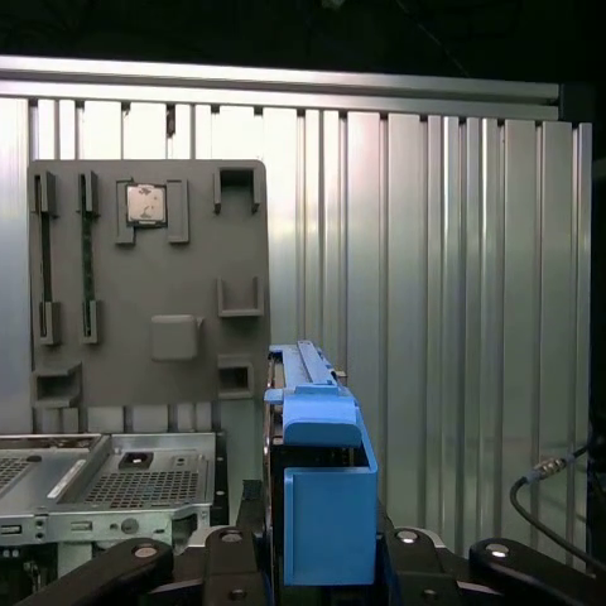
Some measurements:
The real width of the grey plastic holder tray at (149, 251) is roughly 20.4 cm.
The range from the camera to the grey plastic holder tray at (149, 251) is 44.3 cm.
